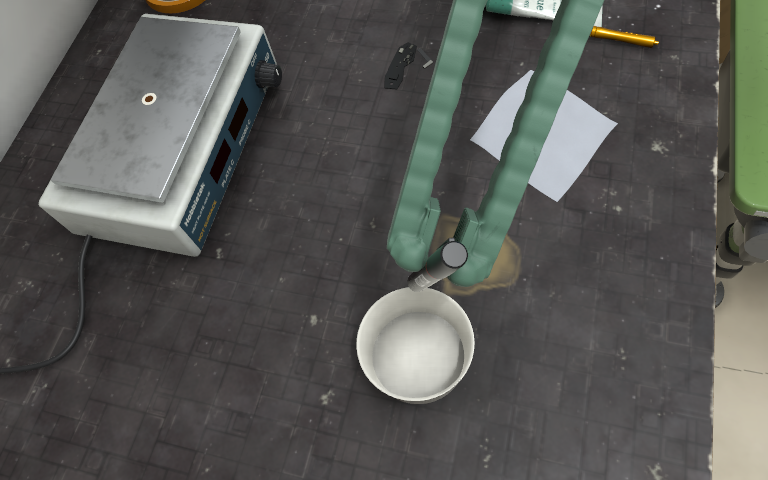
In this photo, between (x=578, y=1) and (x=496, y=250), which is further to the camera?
(x=496, y=250)

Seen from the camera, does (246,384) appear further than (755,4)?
No

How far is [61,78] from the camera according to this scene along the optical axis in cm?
71.4

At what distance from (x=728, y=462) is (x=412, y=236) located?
1085mm

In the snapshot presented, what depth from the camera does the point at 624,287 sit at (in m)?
0.525

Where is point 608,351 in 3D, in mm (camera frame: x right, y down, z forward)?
(183, 91, 502)

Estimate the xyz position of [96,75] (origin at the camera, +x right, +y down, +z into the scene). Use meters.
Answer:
(-0.331, -0.189, 0.710)

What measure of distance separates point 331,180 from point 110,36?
355 mm

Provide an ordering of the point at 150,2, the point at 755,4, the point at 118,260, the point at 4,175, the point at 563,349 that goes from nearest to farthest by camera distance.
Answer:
the point at 563,349 → the point at 118,260 → the point at 4,175 → the point at 150,2 → the point at 755,4

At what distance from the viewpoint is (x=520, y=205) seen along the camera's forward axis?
0.571 meters

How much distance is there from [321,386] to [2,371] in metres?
0.290

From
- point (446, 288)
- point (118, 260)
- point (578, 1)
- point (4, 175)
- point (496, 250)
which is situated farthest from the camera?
point (4, 175)

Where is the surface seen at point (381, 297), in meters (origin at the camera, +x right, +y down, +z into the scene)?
(-0.002, 0.051, 0.546)

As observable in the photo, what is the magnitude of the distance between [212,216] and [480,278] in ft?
1.000

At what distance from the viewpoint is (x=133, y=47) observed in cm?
60.9

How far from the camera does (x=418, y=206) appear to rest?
0.374m

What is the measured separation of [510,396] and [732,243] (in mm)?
741

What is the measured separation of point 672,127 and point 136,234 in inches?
20.16

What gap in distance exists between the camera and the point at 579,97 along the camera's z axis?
0.619 meters

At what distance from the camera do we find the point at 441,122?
35.8cm

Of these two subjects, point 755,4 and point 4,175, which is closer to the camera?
point 4,175

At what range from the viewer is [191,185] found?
544 millimetres

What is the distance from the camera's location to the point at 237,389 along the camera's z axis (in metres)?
0.523
